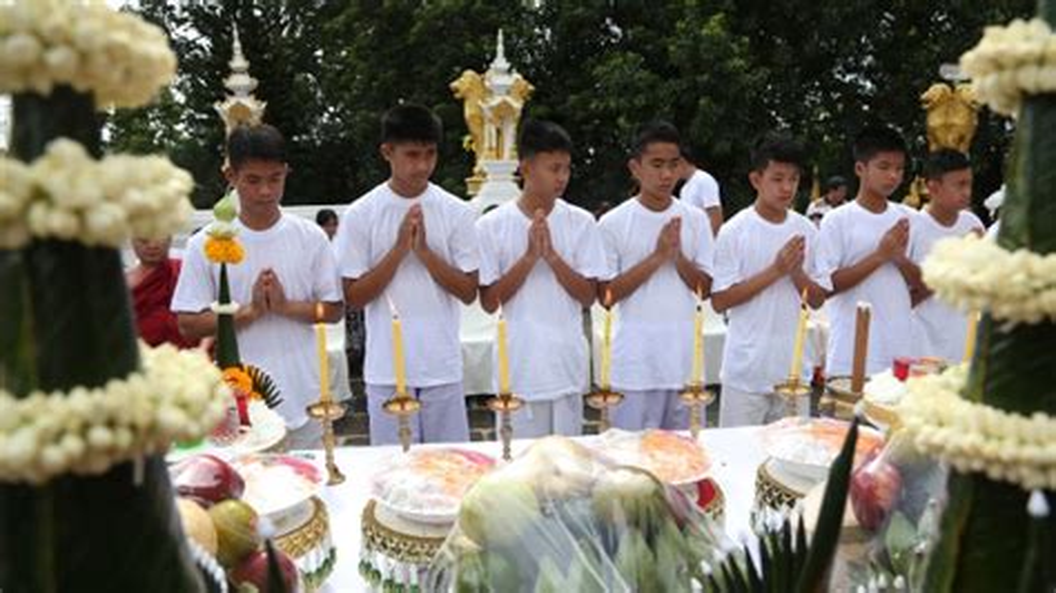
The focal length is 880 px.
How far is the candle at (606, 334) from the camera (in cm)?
231.1
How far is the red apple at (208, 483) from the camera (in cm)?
138.5
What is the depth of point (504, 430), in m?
2.139
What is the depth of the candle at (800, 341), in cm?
243.9
